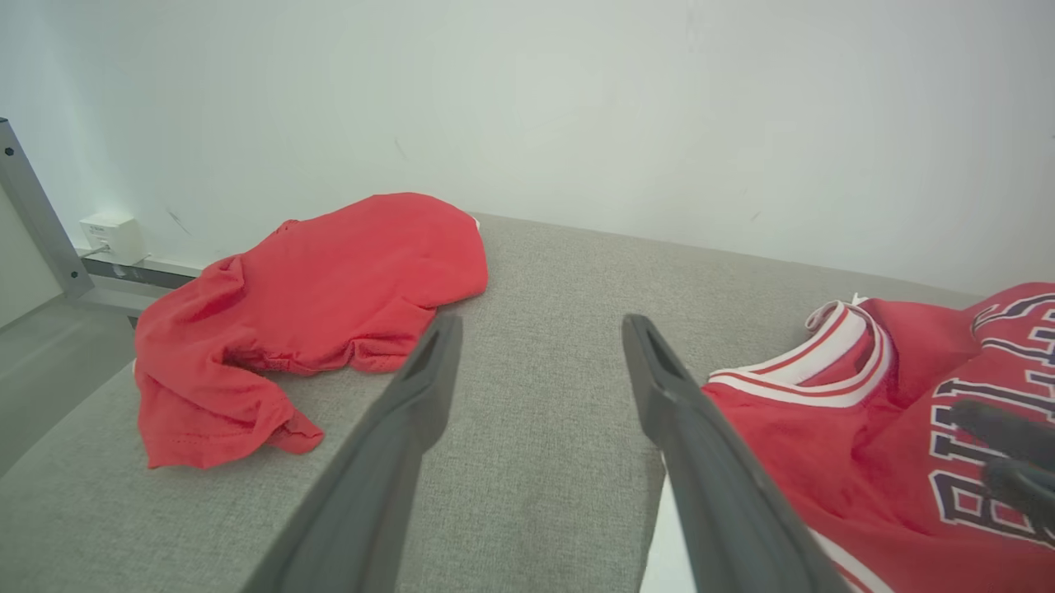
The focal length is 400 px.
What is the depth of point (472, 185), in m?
0.645
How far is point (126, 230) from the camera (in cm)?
71.7
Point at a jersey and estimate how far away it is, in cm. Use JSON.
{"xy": [836, 408], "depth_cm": 23.1}
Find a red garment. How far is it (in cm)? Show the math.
Pixel: (309, 305)
Opposite edges: (139, 426), (478, 233)
Apparent size = √((478 - 139)² + (426 - 233)²) = 390 px
Real size ≈ 26.7 cm
Depth = focal length × real size / apparent size = 400 × 26.7 / 390 = 27.4 cm
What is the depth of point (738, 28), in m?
0.503
